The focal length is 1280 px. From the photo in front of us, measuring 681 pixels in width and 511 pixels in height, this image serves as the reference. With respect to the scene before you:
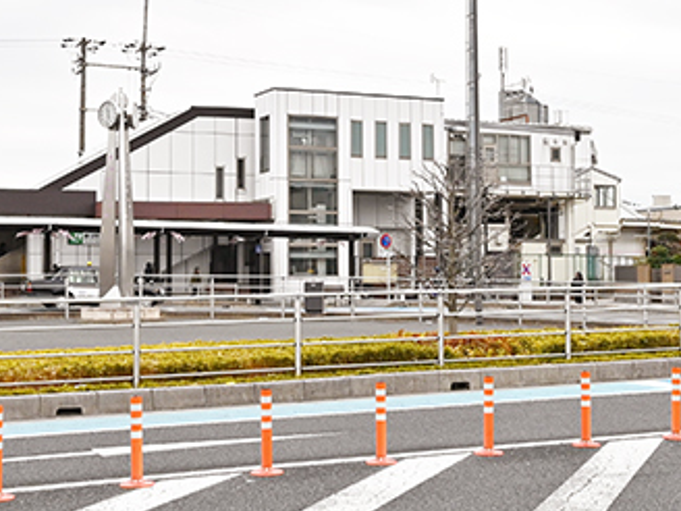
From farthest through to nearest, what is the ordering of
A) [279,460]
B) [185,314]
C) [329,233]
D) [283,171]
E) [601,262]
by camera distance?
[601,262] → [283,171] → [329,233] → [185,314] → [279,460]

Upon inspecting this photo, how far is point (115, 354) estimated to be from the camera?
18242mm

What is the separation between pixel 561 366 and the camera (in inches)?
776

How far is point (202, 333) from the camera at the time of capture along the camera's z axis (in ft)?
97.3

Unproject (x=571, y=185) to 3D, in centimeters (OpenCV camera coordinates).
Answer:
(1363, -408, 7427)

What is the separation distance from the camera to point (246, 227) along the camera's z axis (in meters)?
50.0

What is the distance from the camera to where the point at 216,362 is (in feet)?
59.9

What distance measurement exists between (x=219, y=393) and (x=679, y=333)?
28.8 ft

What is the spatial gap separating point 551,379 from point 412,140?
47187mm

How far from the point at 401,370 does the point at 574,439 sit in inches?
236

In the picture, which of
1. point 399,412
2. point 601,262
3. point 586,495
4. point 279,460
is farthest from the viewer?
point 601,262

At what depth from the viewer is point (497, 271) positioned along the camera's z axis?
3783cm

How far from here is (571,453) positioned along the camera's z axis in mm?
12179

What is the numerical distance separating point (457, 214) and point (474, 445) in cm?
2228

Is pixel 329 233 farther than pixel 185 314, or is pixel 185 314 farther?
pixel 329 233

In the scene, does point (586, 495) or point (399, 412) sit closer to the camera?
point (586, 495)

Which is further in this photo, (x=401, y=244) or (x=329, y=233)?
(x=401, y=244)

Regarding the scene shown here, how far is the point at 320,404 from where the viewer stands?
17243 millimetres

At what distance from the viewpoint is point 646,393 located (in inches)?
700

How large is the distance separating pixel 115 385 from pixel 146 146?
48001 mm

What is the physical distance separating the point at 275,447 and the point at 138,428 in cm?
250

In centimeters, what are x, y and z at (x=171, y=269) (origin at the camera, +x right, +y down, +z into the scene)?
(-741, 58, 5680)

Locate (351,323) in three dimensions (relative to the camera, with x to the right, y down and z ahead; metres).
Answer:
(0.29, 1.60, 30.42)
